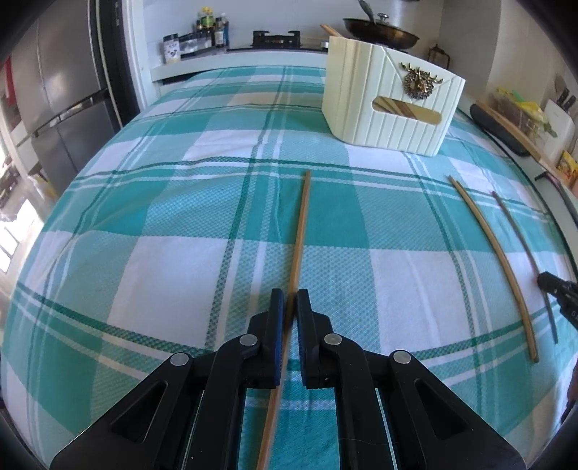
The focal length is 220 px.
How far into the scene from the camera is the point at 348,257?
14.6 cm

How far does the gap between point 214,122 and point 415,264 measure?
0.290 m

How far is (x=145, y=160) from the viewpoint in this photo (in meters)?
0.212

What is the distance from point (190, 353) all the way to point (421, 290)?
0.151m

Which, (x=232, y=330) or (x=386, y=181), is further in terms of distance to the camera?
(x=386, y=181)

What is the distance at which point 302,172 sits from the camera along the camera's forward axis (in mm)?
198

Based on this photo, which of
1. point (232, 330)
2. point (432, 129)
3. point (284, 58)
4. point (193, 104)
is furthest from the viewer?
point (284, 58)

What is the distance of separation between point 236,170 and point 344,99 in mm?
139

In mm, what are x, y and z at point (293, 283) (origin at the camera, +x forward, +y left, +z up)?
(131, -4, -27)

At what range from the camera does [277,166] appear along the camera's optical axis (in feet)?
0.663

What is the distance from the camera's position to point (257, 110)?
0.951 feet

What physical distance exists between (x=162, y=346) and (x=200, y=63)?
28.92 inches

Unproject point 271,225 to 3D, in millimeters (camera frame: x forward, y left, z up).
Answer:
(159, 11, 10)

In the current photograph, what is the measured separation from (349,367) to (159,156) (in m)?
0.267

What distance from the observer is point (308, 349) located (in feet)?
0.236

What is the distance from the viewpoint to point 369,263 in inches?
5.65

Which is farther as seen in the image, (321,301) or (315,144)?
(315,144)

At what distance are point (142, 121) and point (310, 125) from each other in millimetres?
298

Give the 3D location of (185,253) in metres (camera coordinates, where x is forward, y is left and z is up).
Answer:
(0.142, 0.069, -0.010)

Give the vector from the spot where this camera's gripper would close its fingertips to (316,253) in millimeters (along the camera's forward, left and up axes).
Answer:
(16, -20, 25)

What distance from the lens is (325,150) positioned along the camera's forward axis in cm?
22.4

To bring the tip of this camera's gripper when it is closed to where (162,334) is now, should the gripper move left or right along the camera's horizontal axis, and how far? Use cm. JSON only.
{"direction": "left", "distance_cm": 7.3}

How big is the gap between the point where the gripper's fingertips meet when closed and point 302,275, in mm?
17

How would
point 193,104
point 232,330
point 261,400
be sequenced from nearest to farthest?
point 261,400 < point 232,330 < point 193,104

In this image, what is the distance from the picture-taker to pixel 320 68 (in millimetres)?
501

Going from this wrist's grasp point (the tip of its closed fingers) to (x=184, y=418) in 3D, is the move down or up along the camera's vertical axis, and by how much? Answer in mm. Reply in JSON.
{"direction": "down", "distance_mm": 19}
